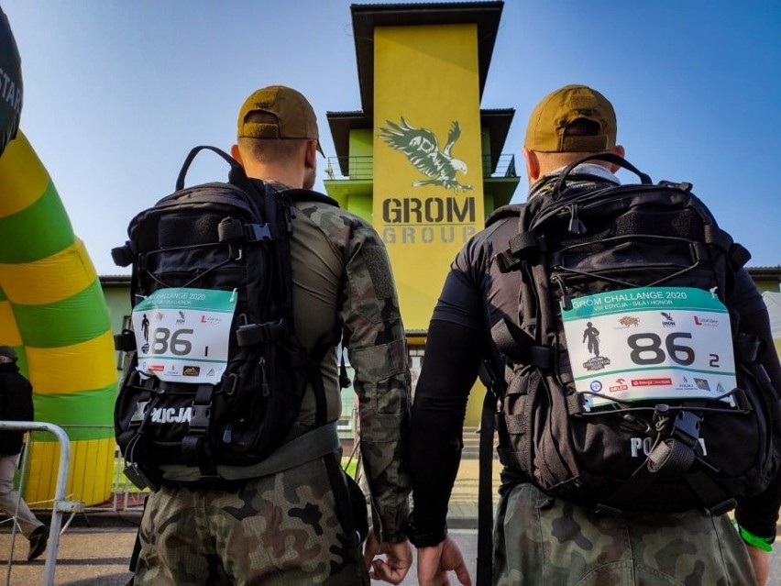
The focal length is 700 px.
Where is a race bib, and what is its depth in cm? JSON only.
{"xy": [650, 346], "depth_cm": 95.7}
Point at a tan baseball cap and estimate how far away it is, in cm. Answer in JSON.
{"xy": [565, 115], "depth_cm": 120.3}
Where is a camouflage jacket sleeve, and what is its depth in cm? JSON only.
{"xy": [376, 364], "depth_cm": 120.3}
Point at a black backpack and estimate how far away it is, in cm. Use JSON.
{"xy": [211, 328], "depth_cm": 110.1}
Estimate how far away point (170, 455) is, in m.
1.070
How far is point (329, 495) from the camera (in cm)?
112.4
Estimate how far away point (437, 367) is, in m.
1.187
